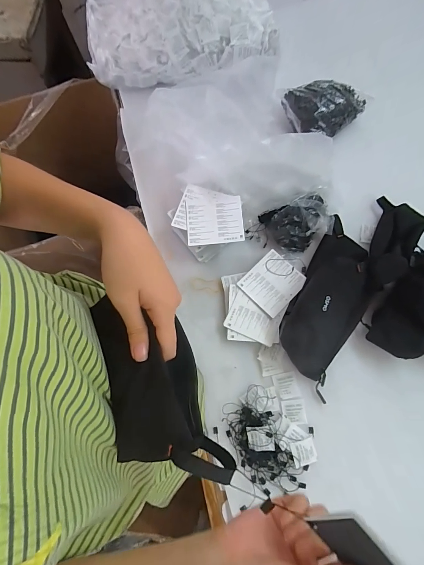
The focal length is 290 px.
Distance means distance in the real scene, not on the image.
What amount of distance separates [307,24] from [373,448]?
3.094 ft

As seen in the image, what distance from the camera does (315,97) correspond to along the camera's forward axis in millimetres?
594

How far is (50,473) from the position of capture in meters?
0.190

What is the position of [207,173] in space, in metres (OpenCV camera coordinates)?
(-0.008, -0.197, 0.533)

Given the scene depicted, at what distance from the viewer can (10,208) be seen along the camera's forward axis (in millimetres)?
305

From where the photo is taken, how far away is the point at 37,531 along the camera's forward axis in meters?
0.171

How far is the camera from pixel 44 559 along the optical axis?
0.562ft

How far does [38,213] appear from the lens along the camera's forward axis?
298 millimetres

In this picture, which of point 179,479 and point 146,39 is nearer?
point 179,479

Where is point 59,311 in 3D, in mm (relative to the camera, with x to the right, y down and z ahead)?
(-114, 21, 220)

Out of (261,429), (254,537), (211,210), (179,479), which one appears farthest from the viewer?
(211,210)

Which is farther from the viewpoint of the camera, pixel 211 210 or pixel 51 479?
pixel 211 210

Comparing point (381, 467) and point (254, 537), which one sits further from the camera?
point (381, 467)

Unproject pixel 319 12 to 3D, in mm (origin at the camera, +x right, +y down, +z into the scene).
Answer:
(260, -657, 715)

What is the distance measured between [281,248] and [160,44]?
1.636ft

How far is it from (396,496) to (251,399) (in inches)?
10.61

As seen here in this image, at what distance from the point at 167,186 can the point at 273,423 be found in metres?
0.500

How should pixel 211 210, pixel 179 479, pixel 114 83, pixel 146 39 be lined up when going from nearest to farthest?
pixel 179 479 < pixel 211 210 < pixel 146 39 < pixel 114 83

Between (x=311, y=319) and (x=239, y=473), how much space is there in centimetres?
27.5

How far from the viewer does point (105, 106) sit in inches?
35.80

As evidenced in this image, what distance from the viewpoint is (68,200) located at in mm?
278

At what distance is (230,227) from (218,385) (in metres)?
0.280

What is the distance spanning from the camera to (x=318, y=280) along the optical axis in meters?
0.484
